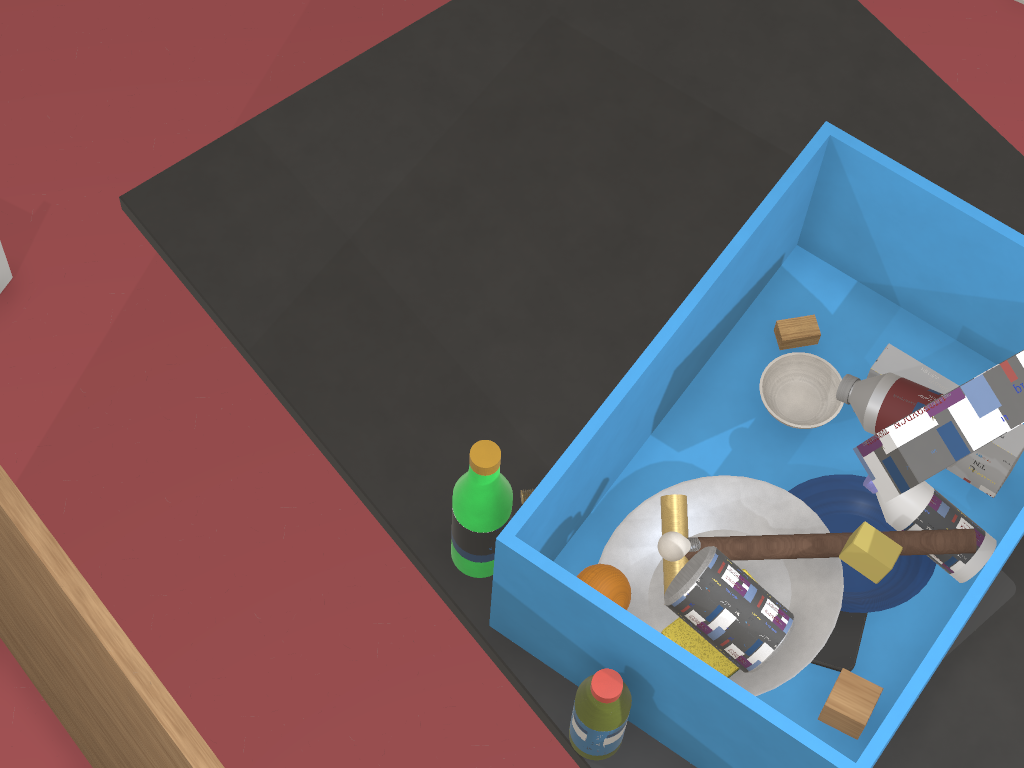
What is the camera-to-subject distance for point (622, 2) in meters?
2.512

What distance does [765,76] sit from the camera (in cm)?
246.6

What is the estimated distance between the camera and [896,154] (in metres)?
2.419

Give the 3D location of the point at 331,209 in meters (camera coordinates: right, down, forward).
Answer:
(-0.207, -0.200, 2.352)

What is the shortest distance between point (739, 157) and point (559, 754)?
841 millimetres

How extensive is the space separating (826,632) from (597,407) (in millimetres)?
374

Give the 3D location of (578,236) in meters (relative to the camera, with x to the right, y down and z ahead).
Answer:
(0.076, -0.169, 2.348)

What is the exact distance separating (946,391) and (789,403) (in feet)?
0.587

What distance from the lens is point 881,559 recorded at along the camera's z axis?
2.015 metres

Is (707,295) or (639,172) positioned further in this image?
(639,172)

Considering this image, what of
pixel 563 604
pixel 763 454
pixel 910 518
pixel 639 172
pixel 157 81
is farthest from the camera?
pixel 157 81

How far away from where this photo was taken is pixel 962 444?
1.972m

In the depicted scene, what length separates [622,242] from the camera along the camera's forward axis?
234.6 cm

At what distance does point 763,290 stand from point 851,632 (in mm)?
421

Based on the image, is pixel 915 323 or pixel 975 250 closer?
pixel 975 250

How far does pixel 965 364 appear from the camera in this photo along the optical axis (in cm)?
228.3

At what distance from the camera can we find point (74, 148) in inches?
123.63
